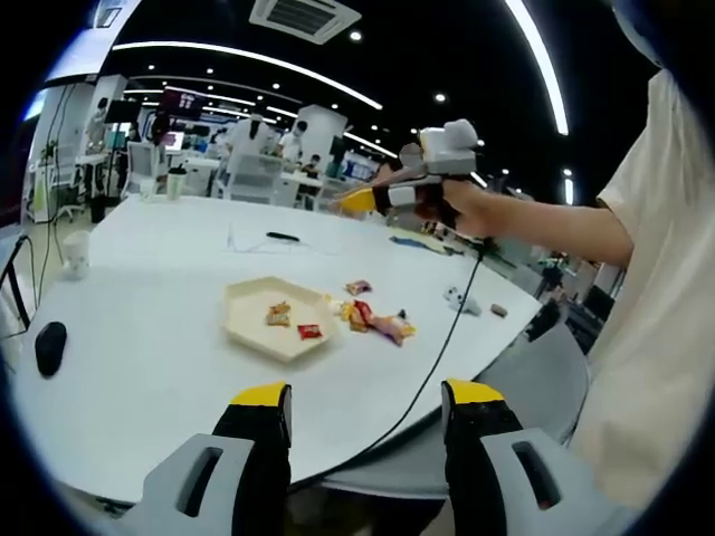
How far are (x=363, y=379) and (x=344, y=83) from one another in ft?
15.190

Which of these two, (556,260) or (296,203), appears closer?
(296,203)

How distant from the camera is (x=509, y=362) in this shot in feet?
1.367

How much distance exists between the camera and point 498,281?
1455 millimetres

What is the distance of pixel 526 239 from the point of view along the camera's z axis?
0.844ft

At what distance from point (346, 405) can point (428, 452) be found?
0.446 ft

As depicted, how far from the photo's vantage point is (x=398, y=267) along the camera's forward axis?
935mm

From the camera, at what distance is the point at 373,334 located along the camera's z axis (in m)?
0.472

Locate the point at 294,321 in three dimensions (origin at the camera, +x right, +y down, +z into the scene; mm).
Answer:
(-123, 86, 415)

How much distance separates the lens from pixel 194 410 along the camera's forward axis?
19.1cm

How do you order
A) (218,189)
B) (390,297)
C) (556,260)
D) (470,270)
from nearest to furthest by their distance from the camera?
(390,297) < (470,270) < (218,189) < (556,260)

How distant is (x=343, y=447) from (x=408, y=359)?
23.7cm

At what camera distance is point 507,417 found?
6.4 centimetres

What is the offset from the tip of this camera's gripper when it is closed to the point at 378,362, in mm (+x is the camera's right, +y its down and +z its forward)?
(31, 106, 274)

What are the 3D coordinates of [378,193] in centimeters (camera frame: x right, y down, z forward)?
(2.0, -9.9, 28.2)

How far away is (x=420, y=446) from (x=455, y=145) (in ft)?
1.301

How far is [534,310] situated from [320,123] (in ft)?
19.418

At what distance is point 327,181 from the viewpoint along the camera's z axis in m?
3.085

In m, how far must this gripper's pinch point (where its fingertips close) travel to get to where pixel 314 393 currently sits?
0.214

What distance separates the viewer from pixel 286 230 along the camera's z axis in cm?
87.0

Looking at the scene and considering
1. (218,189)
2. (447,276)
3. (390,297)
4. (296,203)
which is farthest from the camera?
(296,203)

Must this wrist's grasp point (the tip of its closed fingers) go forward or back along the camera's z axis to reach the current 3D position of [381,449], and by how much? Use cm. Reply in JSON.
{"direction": "forward", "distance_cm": 11.6}

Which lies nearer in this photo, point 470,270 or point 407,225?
point 470,270

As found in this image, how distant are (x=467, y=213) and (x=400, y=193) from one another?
92 mm

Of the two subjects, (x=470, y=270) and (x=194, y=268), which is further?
(x=470, y=270)

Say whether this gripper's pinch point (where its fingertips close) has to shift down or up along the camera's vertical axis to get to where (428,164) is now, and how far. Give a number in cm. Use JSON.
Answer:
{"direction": "up", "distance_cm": 18.7}

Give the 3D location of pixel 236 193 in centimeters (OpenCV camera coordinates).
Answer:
(-104.8, -66.6, 170.3)
